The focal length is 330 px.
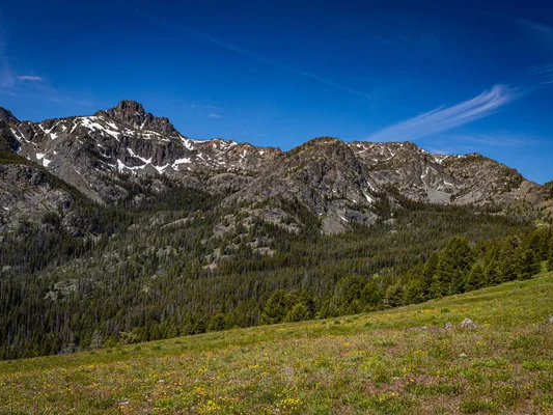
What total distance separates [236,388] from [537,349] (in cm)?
1339

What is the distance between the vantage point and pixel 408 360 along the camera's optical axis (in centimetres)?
1511

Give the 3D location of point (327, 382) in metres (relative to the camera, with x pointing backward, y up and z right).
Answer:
(-13.69, -7.23, 2.11)

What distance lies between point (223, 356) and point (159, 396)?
8839mm

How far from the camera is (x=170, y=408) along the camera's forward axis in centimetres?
1322

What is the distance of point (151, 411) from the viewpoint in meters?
13.1

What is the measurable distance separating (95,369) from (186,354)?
662 centimetres

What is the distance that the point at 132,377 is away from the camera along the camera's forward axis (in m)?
19.4

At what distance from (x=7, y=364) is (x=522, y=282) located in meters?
67.6

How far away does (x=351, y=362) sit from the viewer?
16.3 metres

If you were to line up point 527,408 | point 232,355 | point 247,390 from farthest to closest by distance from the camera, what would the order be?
1. point 232,355
2. point 247,390
3. point 527,408

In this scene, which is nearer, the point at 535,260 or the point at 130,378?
the point at 130,378

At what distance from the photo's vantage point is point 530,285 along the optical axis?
46372 millimetres

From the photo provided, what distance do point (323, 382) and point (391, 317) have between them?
23.3m

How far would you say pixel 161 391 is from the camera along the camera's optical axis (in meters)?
15.6

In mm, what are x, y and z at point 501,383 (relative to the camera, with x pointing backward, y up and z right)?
(-11324, -6113, 7824)

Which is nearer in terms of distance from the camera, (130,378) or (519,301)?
(130,378)

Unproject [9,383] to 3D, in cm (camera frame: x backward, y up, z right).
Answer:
(-2084, -1076, -1626)

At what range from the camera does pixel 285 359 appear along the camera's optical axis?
19049mm

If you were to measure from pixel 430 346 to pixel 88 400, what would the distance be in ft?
54.5

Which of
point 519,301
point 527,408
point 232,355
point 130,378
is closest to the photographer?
point 527,408

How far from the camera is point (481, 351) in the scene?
50.1ft

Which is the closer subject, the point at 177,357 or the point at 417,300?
the point at 177,357
